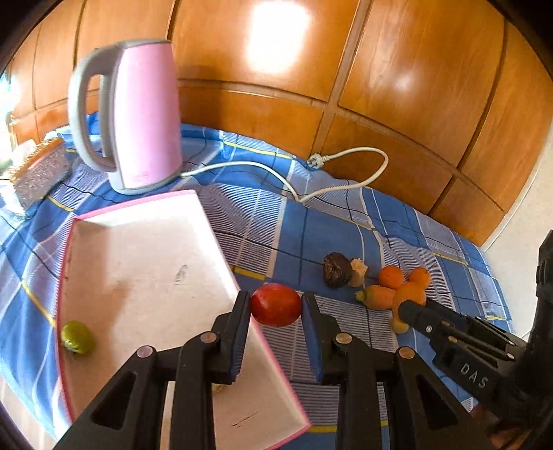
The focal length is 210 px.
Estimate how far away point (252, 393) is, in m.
0.14
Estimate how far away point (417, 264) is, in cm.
31.7
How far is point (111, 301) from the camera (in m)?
0.16
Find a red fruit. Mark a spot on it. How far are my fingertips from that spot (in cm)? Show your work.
Where the fingertips would meet: at (273, 296), depth ≈ 13.1 cm
Red fruit: at (275, 305), depth ≈ 11.3 cm
Forward = object depth − fingertip depth = 11.3 − 13.1 = -1.8 cm
Right of the fingertips ≈ 0.1 cm
Down from the fingertips ≈ 0.0 cm
Straight-line distance = √(forward² + right² + down²) = √((-1.8)² + 0.1² + 0.0²) = 1.8 cm
